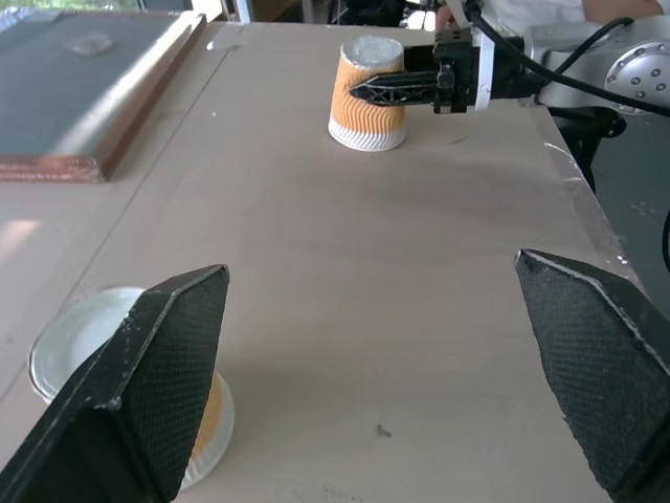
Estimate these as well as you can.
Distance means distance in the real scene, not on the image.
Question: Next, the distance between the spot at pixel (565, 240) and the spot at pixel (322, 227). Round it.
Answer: about 19 cm

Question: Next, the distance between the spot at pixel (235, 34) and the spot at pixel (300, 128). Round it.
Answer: about 30 cm

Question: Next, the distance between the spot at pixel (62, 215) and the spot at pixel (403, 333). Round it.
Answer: about 30 cm

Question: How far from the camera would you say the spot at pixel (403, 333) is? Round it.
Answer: about 27 cm

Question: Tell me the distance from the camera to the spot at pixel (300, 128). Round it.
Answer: about 43 cm

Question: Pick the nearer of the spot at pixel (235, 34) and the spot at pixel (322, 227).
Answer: the spot at pixel (322, 227)

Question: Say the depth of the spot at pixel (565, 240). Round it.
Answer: about 33 cm

